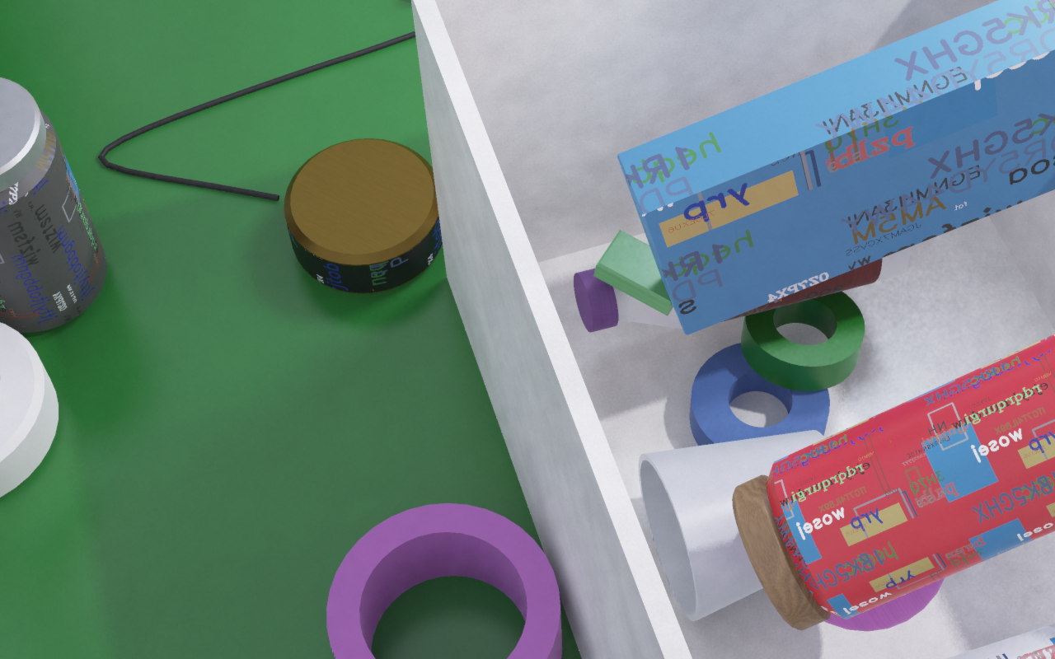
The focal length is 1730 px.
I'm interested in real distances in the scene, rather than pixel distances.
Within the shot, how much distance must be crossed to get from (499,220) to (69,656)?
32.1 centimetres

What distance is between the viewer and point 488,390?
89.4 cm

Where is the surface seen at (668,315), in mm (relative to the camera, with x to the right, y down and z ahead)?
(68, -7, 839)

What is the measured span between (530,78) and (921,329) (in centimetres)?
25.5

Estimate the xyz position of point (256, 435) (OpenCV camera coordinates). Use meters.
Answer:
(-0.139, 0.054, 0.890)

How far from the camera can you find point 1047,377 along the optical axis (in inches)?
24.97

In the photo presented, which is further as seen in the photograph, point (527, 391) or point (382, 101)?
point (382, 101)

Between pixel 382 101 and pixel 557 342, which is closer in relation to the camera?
pixel 557 342

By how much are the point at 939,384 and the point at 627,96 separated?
0.220m

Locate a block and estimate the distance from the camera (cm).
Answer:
(634, 272), 81.5 cm

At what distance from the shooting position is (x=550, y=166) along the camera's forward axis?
2.865 feet

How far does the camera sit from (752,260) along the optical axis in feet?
2.504

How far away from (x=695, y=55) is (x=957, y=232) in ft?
0.658

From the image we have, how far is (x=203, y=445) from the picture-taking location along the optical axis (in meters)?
0.888

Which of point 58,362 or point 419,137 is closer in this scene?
point 58,362

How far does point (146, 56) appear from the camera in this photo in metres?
1.034

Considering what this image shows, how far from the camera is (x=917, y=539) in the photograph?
0.644 metres

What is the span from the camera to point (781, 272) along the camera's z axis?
0.775 metres
